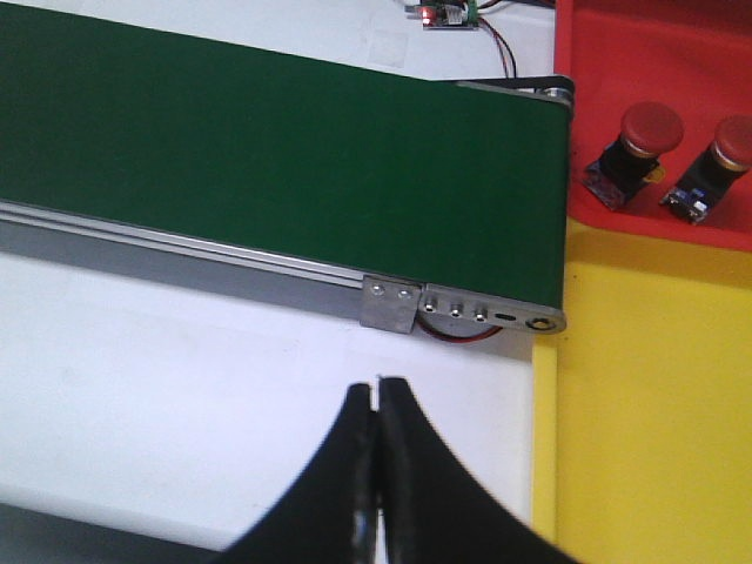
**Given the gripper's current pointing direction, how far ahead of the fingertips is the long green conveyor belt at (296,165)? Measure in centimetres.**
roughly 25.0 centimetres

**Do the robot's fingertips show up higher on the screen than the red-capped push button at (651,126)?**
no

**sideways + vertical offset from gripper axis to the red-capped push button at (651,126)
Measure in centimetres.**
right: 16.9 centimetres, up: 2.6 centimetres

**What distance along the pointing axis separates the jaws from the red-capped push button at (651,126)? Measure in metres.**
roughly 0.274 metres

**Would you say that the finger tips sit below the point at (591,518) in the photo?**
no

